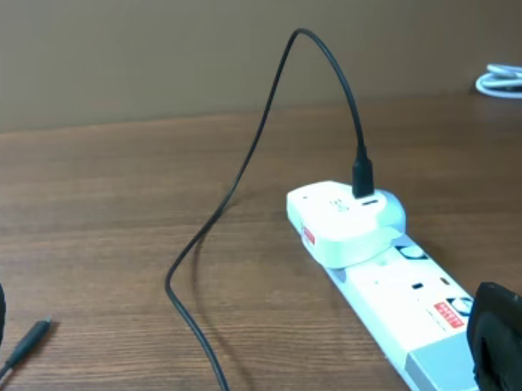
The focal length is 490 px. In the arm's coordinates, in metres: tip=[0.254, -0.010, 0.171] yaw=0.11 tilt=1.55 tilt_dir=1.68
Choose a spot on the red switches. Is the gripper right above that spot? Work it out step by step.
Red switches: pixel (449, 306)
Going straight down, the gripper lands: below the image
Offset right in the image ≈ 0.112 m
Offset up in the image ≈ 0.143 m
Image right, in the arm's axes = (cos(yaw), sin(yaw)) = (cos(0.11), sin(0.11)) = (0.994, 0.110)
Image up, in the arm's axes = (-sin(yaw), cos(yaw)) = (-0.110, 0.994)
Move = offset right × image right + offset up × image up = 0.112 × (0.994, 0.110) + 0.143 × (-0.110, 0.994) = (0.096, 0.154) m
New position = tip + move = (0.254, -0.010) + (0.096, 0.154) = (0.350, 0.144) m
Length of the move = √(0.096² + 0.154²) = 0.181 m
Lined up (within 0.02 m)? 0.181 ≥ 0.02, so no
